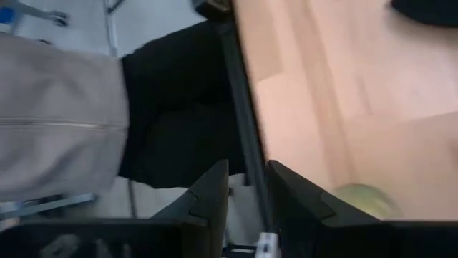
With respect to the gripper, is the pale-topped can located on the left or on the right?

right

how far forward along the gripper's pointing direction is the pale-topped can relative to the finger tips

9.0 cm

To aim straight at the pale-topped can, how far up or down in the tool frame should the gripper travel?

8.5 cm down

